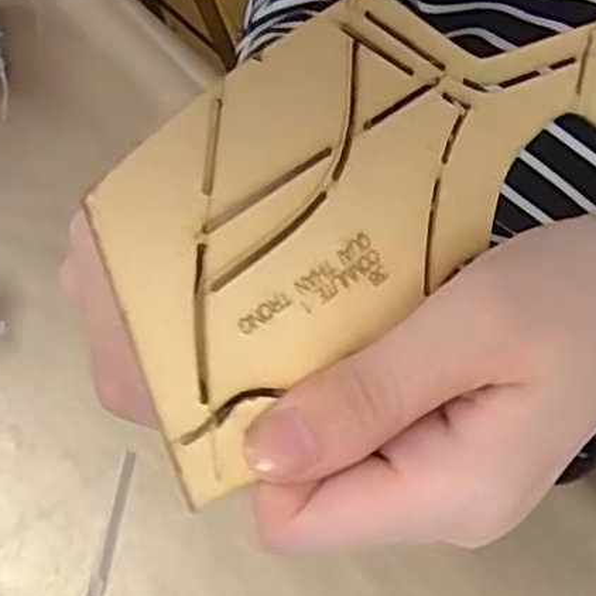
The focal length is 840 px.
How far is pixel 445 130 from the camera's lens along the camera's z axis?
7.72 inches

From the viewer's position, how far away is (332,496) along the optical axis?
0.17 meters

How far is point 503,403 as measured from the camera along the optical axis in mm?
169

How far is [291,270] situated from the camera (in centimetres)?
17.8

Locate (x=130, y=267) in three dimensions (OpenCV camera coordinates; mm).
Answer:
(-30, -6, 164)

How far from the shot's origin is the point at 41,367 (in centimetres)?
41.3

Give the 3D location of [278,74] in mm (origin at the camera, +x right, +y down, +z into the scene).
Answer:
(-3, -46, 176)

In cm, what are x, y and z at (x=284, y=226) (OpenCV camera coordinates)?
(-0.2, -1.5, 17.7)

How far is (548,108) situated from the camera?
213 millimetres

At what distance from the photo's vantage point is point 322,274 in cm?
18.2

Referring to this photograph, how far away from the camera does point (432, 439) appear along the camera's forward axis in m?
0.17

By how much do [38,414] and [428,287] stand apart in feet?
0.85

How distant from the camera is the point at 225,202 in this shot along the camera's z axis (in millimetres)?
171
